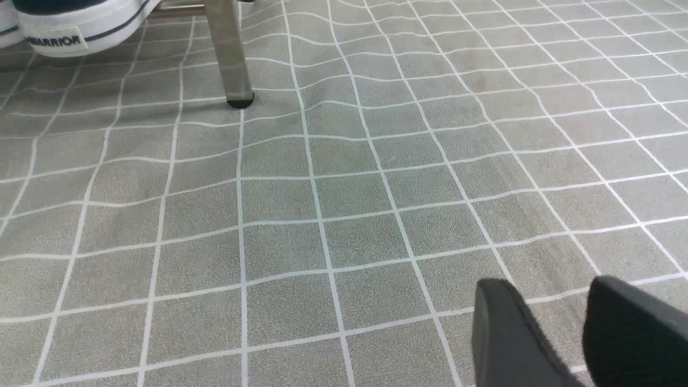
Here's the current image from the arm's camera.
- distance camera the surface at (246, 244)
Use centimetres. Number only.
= 27.8
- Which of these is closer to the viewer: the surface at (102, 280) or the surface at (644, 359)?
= surface at (644, 359)
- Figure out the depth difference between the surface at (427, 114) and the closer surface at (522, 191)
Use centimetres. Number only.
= 5.9
